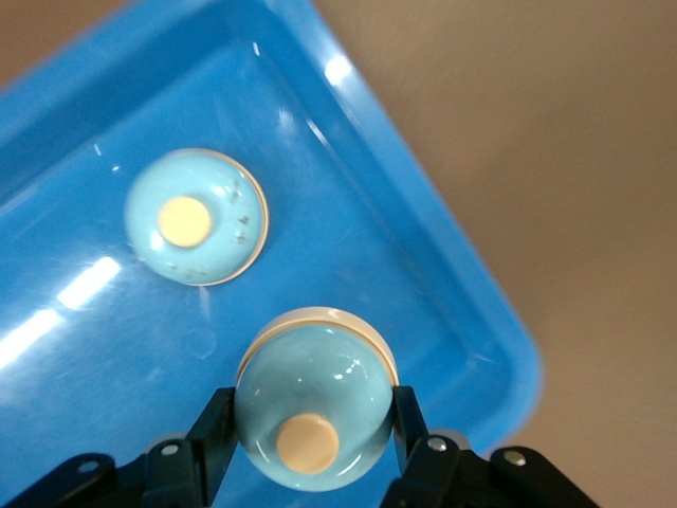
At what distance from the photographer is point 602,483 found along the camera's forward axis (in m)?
0.262

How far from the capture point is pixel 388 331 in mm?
227

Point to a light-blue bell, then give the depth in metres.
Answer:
(317, 381), 0.133 metres

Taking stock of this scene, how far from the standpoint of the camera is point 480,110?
0.727ft

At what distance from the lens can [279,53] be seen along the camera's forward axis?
0.624 feet

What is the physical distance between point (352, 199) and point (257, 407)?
0.118m

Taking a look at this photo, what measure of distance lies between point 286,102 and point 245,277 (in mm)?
91

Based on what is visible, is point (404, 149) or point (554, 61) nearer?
point (404, 149)

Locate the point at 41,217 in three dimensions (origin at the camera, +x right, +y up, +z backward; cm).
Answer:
(-14.2, 1.8, -19.3)

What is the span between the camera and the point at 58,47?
18.7 centimetres

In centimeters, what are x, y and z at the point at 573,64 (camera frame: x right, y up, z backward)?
(13.0, 10.7, -22.6)

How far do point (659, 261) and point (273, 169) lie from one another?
0.781ft

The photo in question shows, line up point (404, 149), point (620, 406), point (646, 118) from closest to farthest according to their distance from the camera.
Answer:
point (404, 149), point (646, 118), point (620, 406)

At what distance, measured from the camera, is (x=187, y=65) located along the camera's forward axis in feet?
0.620

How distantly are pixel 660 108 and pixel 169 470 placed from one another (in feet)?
0.987

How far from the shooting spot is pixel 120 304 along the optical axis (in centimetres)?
20.3

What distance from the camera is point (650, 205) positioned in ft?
0.798

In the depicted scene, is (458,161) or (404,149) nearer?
(404,149)
